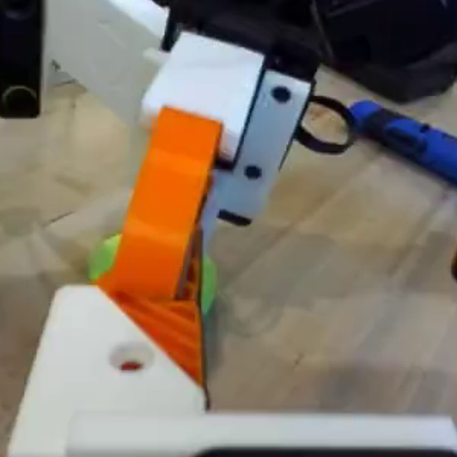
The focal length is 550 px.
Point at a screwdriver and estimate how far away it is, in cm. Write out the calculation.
Location: (453, 157)
Edge pixels: (436, 172), (453, 135)
Size in the image = sqrt((453 - 436)^2 + (172 - 135)^2) = 41 px
Real size ≈ 4.4 cm
Distance = focal length * real size / size in the image = 550 * 4.4 / 41 = 59.0 cm
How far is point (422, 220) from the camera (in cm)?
54.7
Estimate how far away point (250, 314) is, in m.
0.394
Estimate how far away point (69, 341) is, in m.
0.109
